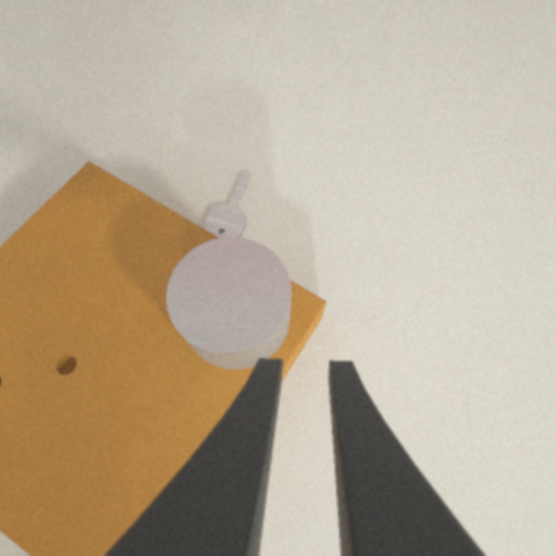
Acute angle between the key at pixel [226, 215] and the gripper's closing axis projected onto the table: 74 degrees
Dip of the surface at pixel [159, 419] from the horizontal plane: 0 degrees
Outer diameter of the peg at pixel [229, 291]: 2 inches
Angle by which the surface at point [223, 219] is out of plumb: 90 degrees
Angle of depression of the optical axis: 68 degrees
